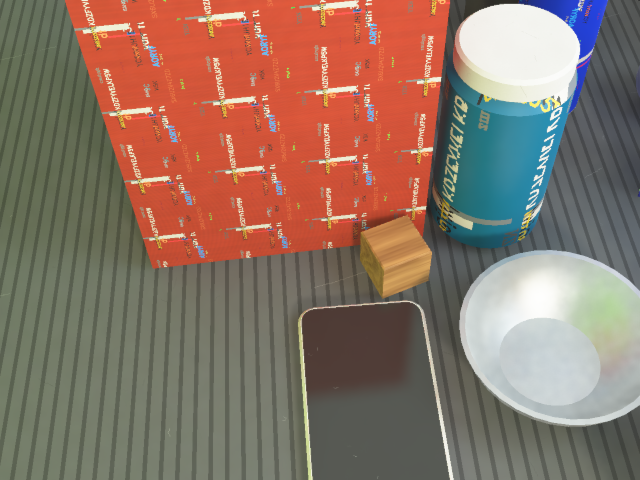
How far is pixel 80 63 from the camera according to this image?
2.067ft

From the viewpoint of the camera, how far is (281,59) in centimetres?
39.4

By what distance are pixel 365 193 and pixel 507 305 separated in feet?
0.339

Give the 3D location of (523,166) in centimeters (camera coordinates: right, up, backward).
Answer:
(11.0, 4.0, -45.1)

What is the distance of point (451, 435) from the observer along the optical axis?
0.444 m

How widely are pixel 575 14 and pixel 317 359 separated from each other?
0.846ft

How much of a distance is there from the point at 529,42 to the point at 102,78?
21.1 centimetres

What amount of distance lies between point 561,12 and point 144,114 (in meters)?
0.260

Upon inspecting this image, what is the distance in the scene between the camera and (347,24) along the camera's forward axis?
1.255 ft

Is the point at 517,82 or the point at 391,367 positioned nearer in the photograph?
the point at 517,82

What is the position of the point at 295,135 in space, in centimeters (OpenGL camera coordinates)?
(-1.3, 5.5, -43.6)

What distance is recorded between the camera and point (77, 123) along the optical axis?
0.592 metres

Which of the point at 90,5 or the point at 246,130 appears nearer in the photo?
the point at 90,5

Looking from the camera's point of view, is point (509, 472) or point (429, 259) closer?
point (509, 472)

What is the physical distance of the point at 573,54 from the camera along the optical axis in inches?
16.39

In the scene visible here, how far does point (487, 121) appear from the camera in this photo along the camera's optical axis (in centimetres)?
42.8

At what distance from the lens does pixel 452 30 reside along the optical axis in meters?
0.641
